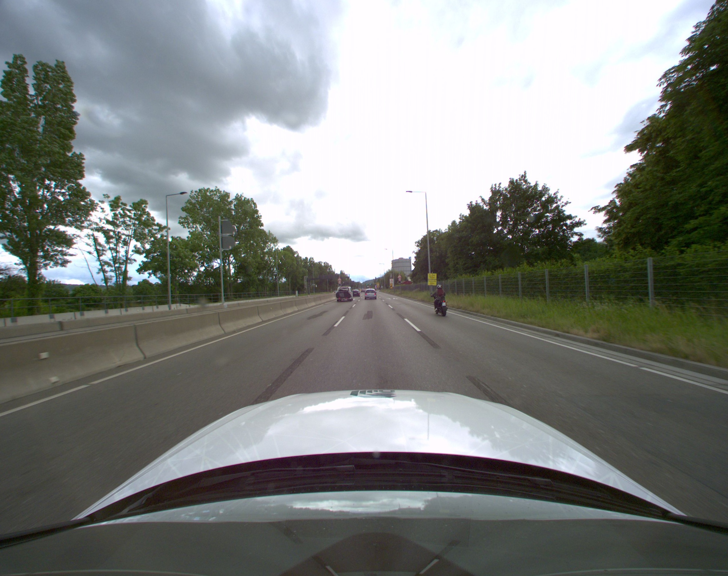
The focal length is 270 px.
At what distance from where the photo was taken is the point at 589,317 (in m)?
9.18

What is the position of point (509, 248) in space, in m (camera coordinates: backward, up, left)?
(-36.34, 4.99, -18.78)

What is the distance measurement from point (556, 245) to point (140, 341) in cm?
4069

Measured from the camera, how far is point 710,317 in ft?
21.8

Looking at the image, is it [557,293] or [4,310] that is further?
[4,310]

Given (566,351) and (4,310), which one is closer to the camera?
(566,351)

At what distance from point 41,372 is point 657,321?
12.4m

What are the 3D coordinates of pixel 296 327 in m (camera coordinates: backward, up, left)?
(-11.28, -1.66, 3.00)

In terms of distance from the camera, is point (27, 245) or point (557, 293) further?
point (27, 245)

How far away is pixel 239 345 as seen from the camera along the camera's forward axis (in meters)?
7.74

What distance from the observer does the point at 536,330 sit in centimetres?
917

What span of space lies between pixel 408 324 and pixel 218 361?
756 cm

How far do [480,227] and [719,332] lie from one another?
97.4ft

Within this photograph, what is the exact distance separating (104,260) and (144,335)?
29.7 m

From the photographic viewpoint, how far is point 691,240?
10.4 m

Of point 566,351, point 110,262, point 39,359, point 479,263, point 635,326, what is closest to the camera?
point 39,359

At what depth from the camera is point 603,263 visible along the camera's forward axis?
12.0 m

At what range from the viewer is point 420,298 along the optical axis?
30886mm

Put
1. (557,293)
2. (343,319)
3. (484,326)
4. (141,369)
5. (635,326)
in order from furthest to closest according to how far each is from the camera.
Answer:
(557,293)
(343,319)
(484,326)
(635,326)
(141,369)

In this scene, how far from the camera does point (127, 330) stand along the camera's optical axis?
6090 millimetres

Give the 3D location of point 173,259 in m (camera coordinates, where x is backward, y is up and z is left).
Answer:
(-33.58, 3.24, 24.08)

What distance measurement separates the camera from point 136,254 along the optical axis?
30409mm

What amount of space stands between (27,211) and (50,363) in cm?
2393
